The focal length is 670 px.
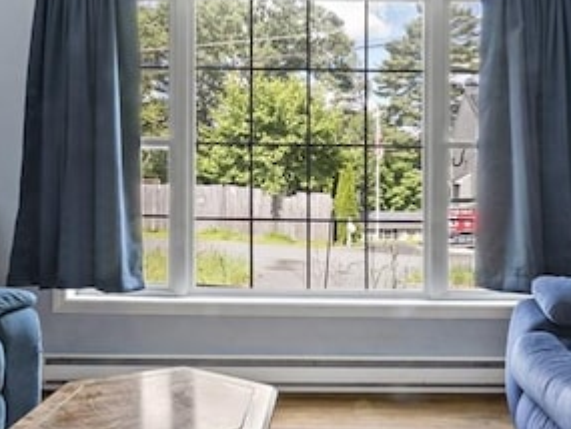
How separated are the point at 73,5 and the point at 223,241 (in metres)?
1.33

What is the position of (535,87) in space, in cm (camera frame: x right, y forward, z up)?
(116, 305, 59)

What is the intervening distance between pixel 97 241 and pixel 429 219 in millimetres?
1592

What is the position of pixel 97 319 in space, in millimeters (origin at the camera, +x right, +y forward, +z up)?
(-905, 3314, -500)

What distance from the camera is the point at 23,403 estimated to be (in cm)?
264

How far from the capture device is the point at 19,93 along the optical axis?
3268 millimetres

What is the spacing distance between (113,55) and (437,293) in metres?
1.93

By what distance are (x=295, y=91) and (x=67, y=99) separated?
3.56 ft

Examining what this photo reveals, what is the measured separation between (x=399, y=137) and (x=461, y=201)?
1.45 feet

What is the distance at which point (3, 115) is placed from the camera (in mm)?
3279

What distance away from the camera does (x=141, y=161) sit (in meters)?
3.25

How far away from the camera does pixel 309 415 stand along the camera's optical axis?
119 inches

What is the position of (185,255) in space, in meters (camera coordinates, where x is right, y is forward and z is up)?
(-0.49, 3.37, -0.20)

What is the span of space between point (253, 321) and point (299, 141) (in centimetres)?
91

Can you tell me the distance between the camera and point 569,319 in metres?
2.55

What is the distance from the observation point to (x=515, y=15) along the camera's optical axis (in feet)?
9.99

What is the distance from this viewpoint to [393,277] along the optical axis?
11.2 ft

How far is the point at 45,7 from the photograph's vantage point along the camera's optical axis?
3.08 meters
